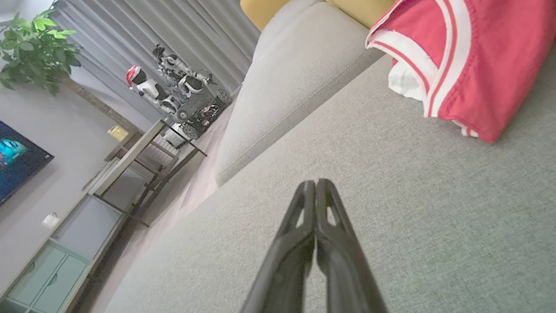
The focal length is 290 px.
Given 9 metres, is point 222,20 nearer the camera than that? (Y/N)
Y
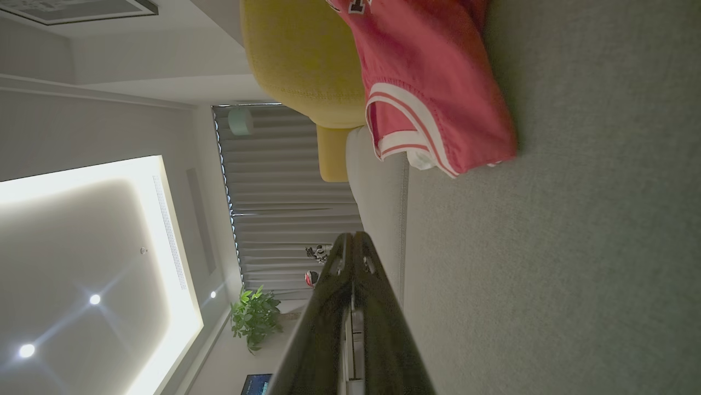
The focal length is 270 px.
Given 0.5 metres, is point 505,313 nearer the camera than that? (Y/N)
Y
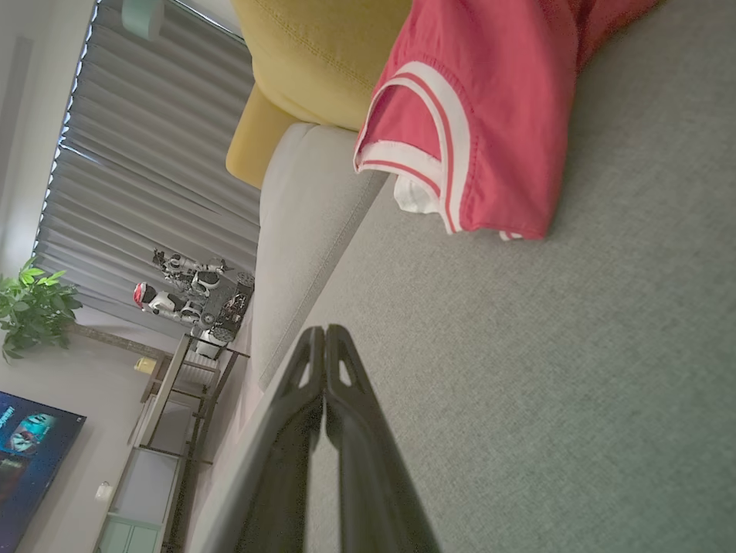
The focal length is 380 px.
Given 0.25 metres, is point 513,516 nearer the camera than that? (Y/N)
Y
